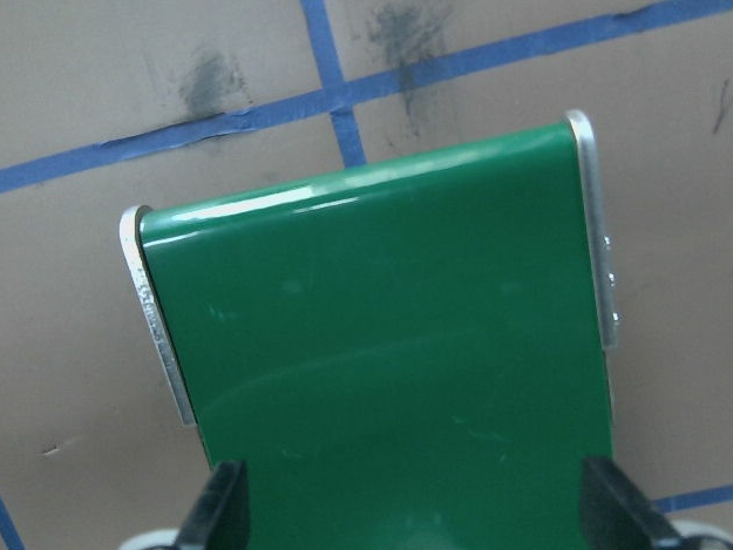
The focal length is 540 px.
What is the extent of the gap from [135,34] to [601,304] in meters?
0.22

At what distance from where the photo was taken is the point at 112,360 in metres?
0.28

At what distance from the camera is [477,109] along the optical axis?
0.781 ft

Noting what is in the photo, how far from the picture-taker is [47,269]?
26.5cm

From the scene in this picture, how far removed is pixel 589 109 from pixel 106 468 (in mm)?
301

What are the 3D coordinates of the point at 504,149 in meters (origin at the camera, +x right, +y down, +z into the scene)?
(0.046, -0.041, 0.178)

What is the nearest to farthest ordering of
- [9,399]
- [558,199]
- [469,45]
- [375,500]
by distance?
[558,199]
[375,500]
[469,45]
[9,399]

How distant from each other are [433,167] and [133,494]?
0.24m

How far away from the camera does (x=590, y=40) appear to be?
0.23 metres

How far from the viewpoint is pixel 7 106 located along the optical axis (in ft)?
0.81

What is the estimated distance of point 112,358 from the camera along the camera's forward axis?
27.5 cm

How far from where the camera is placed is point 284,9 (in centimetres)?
23.1

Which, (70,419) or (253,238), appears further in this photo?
(70,419)

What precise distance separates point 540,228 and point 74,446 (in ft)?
0.86

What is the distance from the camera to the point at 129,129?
246 mm

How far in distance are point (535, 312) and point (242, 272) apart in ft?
0.34

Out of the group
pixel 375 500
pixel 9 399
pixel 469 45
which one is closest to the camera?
pixel 375 500

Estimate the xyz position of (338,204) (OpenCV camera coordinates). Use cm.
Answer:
(-0.9, -2.4, 18.1)

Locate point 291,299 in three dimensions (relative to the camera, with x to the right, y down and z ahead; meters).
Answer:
(-0.026, 0.009, 0.190)

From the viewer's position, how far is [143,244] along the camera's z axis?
0.609 feet

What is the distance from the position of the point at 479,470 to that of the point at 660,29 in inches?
7.76

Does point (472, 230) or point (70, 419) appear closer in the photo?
point (472, 230)

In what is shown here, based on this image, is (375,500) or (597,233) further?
(375,500)
